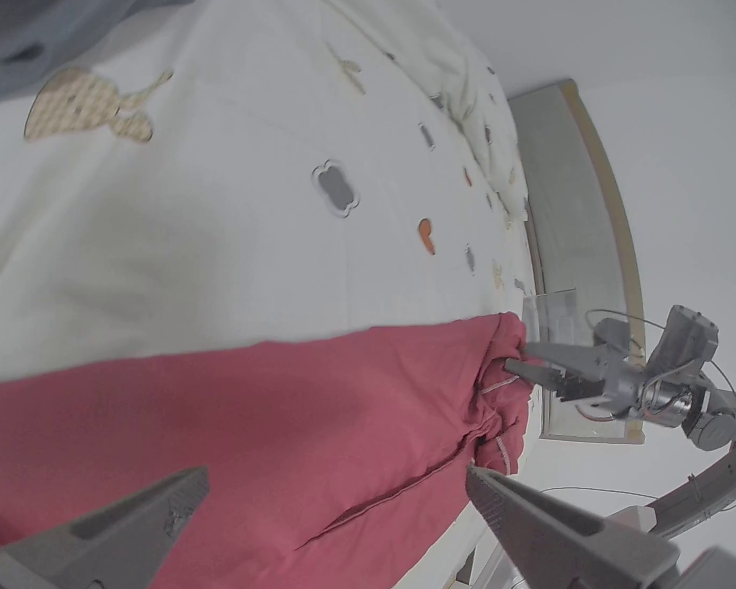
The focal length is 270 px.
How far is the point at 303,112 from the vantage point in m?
0.197

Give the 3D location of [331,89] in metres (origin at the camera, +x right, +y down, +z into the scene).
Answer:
(-0.029, -0.195, 0.231)

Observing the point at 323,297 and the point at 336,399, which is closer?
the point at 336,399

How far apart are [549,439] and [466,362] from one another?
93.3 cm

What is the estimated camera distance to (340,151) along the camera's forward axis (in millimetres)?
223

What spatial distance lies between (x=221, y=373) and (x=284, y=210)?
10.6 centimetres

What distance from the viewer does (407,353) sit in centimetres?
22.1

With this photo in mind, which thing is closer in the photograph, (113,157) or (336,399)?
(113,157)

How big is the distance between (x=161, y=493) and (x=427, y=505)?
24.9cm

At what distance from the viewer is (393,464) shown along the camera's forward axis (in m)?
0.190

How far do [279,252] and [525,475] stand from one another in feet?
3.129

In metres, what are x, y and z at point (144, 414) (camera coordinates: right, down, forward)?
(-0.089, 0.045, 0.081)

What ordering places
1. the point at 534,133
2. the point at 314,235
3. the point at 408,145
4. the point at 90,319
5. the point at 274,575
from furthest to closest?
the point at 534,133
the point at 408,145
the point at 314,235
the point at 274,575
the point at 90,319

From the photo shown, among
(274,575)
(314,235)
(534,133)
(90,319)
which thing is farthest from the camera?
(534,133)

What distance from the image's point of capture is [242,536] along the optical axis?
0.301 feet

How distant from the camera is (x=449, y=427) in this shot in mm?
271

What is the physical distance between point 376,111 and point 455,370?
30.0cm

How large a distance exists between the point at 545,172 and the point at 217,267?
1.294 metres

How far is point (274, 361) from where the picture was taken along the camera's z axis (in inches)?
5.31

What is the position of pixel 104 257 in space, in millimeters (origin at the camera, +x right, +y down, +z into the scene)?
(-109, -20, 86)

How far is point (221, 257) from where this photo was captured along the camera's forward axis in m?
0.130

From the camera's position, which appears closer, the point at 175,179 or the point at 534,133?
the point at 175,179

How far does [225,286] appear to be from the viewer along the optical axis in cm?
12.9
